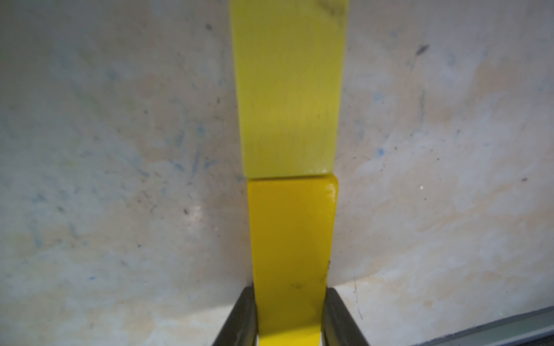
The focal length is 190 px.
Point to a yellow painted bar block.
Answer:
[291, 227]

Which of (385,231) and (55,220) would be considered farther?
(385,231)

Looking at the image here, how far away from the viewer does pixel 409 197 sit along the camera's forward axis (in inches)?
3.32

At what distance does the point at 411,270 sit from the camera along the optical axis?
0.104 metres

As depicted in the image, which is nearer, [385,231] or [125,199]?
[125,199]

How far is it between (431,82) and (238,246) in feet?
0.300

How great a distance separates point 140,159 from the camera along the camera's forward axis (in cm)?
6.3

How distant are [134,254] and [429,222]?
129 millimetres

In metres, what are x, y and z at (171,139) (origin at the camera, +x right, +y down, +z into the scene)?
(-0.036, -0.013, 0.062)

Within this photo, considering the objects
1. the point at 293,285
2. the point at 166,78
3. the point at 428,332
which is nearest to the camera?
the point at 166,78

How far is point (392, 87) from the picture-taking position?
0.066m

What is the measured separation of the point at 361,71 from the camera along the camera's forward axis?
6.2 centimetres

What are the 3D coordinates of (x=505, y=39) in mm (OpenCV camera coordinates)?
(74, -45, 65)

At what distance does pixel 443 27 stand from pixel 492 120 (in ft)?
0.138

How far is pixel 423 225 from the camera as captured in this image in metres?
0.092

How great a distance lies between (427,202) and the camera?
87 millimetres

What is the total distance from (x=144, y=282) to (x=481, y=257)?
0.171 meters

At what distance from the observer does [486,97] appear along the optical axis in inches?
2.83
